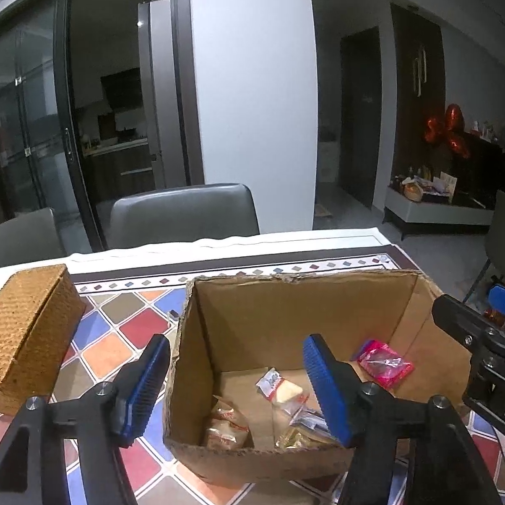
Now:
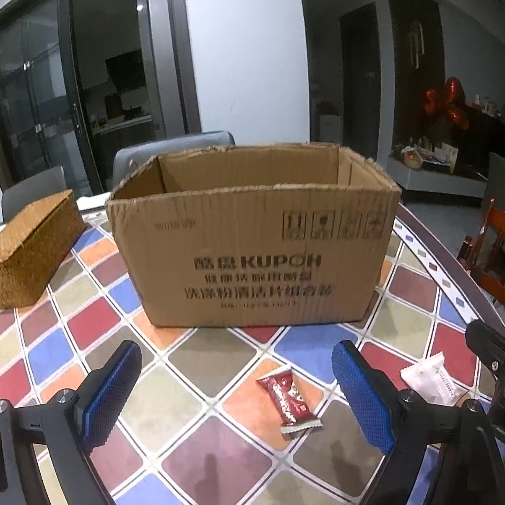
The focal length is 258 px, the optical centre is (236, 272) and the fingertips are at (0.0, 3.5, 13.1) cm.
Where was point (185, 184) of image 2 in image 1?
[232, 319]
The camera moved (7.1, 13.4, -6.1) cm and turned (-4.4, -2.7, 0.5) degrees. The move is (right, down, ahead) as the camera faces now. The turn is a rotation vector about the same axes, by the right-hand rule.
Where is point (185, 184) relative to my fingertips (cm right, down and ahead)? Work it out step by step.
In image 1: (232, 319)
Lens distortion: small
With the camera's turn undone = (232, 319) rotated by (4.4, 2.7, -0.5) degrees = (244, 299)
Parallax in y = 299 - 184 = 115 px
Pixels from centre = 299 - 272 = 27 px
Depth = (focal length * move down - pixels from centre * move ahead) / parallax = (258 * 13.4 - 27 * (-6.1)) / 115 = (3457.2 - (-164.7)) / 115 = 3621.9 / 115 = 31.5 cm
Right of the camera: about -6.6 cm
Down from the camera: about -11.3 cm
From the fingertips = (right, down, depth) - fingertips = (-6.6, -11.3, 31.5) - (0.0, 3.5, 13.1) = (-6.6, -14.8, 18.4) cm
Between the fingers? no
